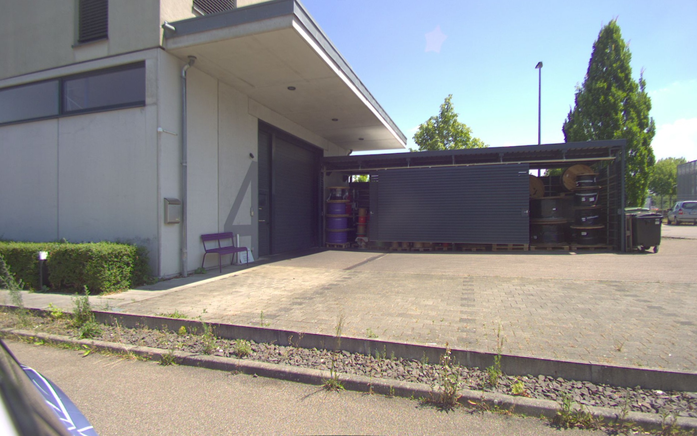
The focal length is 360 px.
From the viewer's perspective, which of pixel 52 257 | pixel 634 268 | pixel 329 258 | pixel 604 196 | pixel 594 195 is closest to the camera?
pixel 52 257

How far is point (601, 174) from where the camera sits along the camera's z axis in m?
13.6

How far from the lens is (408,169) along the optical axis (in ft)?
45.4

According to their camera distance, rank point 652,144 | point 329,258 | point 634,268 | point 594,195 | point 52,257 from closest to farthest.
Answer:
1. point 52,257
2. point 634,268
3. point 329,258
4. point 594,195
5. point 652,144

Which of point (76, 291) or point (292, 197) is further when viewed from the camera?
point (292, 197)

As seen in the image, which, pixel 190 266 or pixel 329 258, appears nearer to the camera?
pixel 190 266

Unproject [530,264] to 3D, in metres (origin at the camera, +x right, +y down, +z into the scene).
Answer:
(4.82, 1.19, 9.34)

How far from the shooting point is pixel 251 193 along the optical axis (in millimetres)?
10581

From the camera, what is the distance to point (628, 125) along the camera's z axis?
1490 centimetres

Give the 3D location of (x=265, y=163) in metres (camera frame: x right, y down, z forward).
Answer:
(-2.58, -1.72, 12.01)

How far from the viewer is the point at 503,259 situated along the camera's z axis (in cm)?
1048

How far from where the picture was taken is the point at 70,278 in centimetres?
657

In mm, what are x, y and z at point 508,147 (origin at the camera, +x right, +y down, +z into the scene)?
(5741, -2340, 12579)

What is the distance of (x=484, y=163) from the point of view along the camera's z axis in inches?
508

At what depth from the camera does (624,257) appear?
33.8 feet

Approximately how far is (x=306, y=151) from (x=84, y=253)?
9.62 m

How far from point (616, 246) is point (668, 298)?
799 cm

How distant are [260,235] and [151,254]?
4.31 m

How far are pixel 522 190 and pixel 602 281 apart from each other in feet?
20.5

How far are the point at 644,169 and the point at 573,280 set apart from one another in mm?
11769

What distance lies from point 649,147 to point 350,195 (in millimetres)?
12820

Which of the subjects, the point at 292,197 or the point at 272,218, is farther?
the point at 292,197

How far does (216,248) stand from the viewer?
29.6 feet
